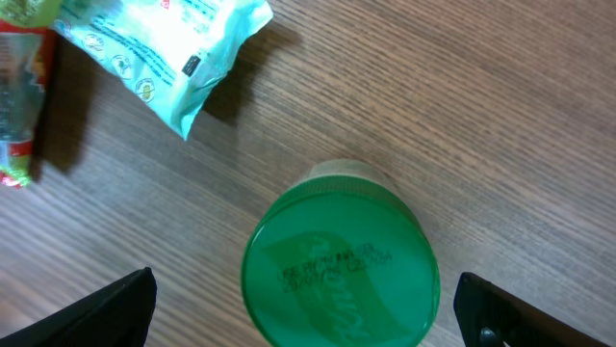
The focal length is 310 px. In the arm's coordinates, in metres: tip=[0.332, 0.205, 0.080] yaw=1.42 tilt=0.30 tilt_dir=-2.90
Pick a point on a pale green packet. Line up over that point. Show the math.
Pale green packet: pixel (166, 42)
Going straight down, the gripper lands at: (307, 275)
Gap right in the image ≈ -0.079 m
Gap up in the image ≈ 0.089 m
Image right, in the arm's axes = (cos(yaw), sin(yaw)) = (cos(1.42), sin(1.42)) = (0.150, 0.989)
Image up, in the arm's axes = (-sin(yaw), cos(yaw)) = (-0.989, 0.150)
Move = gap right * image right + gap up * image up = -0.079 * (0.150, 0.989) + 0.089 * (-0.989, 0.150) = (-0.100, -0.065) m
Goal = tip + move = (0.332, 0.205) + (-0.100, -0.065) = (0.232, 0.140) m
Distance to move = sqrt((-0.100)^2 + (-0.065)^2) = 0.119 m
Lined up to begin with (within 0.02 m)? 0.119 >= 0.02, so no
